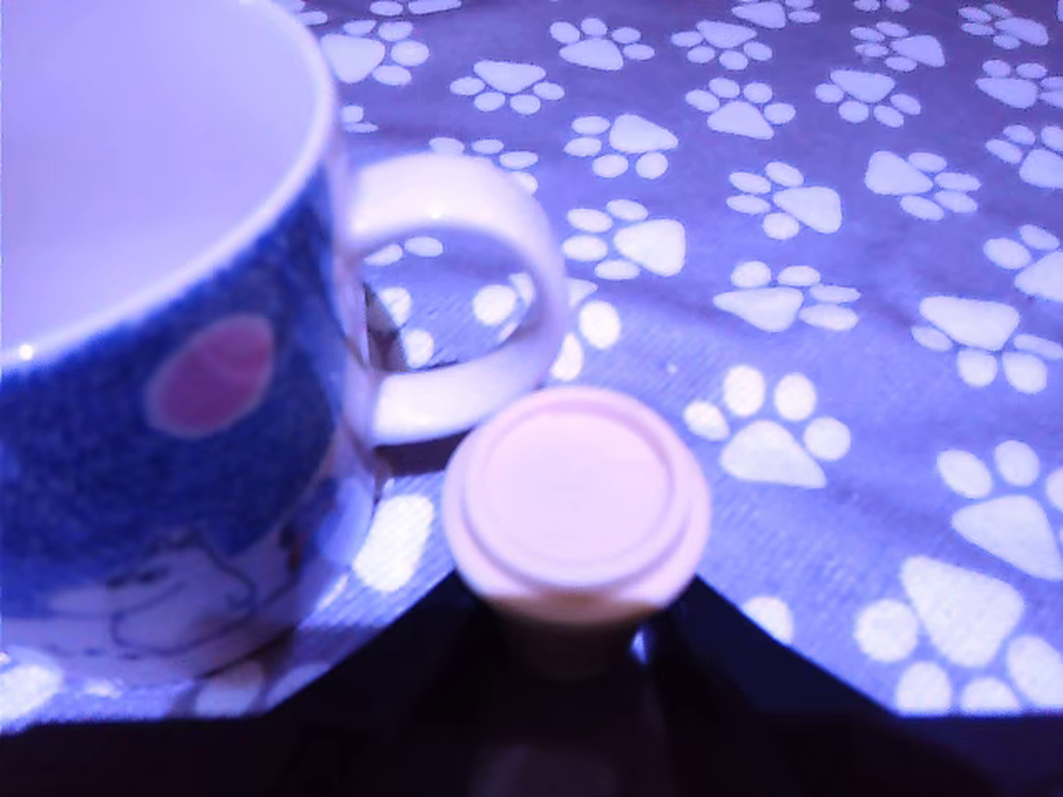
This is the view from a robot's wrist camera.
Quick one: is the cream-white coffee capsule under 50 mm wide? yes
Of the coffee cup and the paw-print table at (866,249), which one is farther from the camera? the paw-print table
